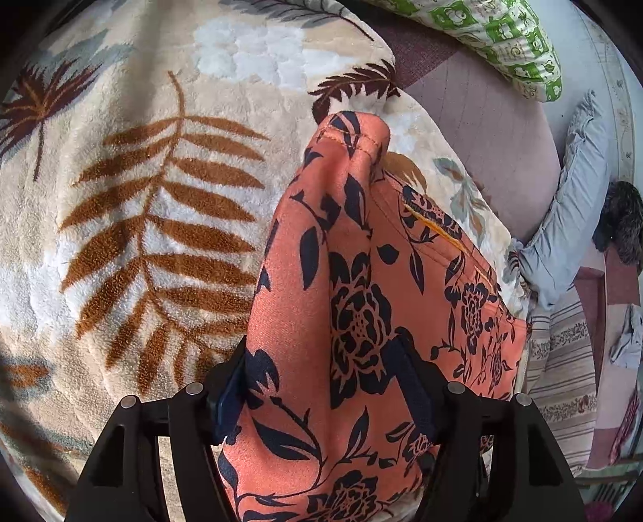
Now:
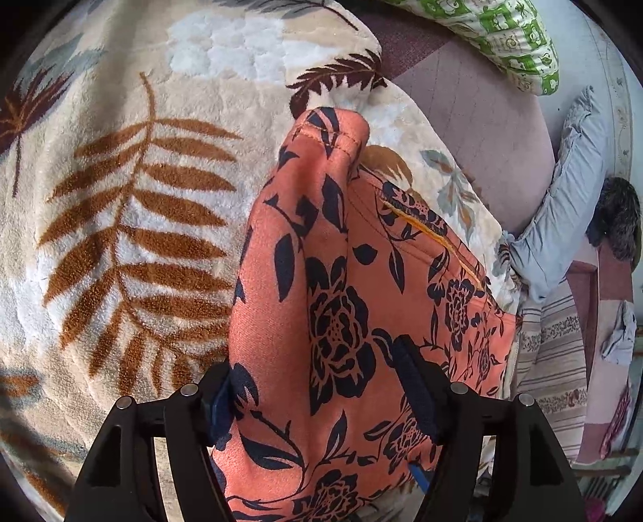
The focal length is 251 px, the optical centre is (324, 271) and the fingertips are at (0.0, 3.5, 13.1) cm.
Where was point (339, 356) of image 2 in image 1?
[363, 351]
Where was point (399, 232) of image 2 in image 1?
[418, 234]
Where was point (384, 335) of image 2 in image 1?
[406, 333]
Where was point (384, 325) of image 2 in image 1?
[406, 324]
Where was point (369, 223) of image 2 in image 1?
[392, 224]
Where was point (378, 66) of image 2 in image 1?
[393, 76]
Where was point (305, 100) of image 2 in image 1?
[326, 107]
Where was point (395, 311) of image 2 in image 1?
[415, 311]
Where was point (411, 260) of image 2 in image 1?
[430, 262]
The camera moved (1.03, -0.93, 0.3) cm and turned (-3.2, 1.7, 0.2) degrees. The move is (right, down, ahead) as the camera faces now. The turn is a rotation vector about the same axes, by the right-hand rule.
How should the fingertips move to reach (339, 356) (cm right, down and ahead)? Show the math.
Same point in image 1: (363, 351)
Lens distortion: small
With the camera's turn undone = (363, 351) rotated by (3.2, -1.7, -0.2) degrees = (355, 335)
Disparity in y = 335 - 356 = -21 px
Pixels from centre = 335 - 271 = 64 px
Depth = (focal length × move down - pixels from centre × move ahead) / disparity = (251 × (-0.93) - 64 × 0.3) / (-21) = (-233.43 - 19.2) / (-21) = -252.63 / (-21) = 12.0 cm
Right of the camera = (x - centre x) × depth / focal length = (339 - 324) × 12.0 / 251 = 0.7 cm
Down from the camera = (y - centre y) × depth / focal length = (356 - 271) × 12.0 / 251 = 4.1 cm
From the fingertips = (right, down, depth) - fingertips = (0.7, 4.1, 12.0) - (0.0, 3.5, 13.1) = (0.7, 0.6, -1.1) cm
Between the fingers? yes
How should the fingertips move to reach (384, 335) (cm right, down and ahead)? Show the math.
Same point in image 1: (406, 333)
Lens distortion: small
With the camera's turn undone = (406, 333) rotated by (3.2, -1.7, -0.2) degrees = (397, 318)
Disparity in y = 318 - 335 = -17 px
Pixels from centre = 318 - 271 = 47 px
Depth = (focal length × move down - pixels from centre × move ahead) / disparity = (251 × (-0.93) - 47 × 0.3) / (-17) = (-233.43 - 14.1) / (-17) = -247.53 / (-17) = 14.6 cm
Right of the camera ≈ 3.6 cm
Down from the camera ≈ 3.8 cm
From the fingertips = (right, down, depth) - fingertips = (3.6, 3.8, 14.6) - (0.0, 3.5, 13.1) = (3.6, 0.3, 1.5) cm
Between the fingers? maybe
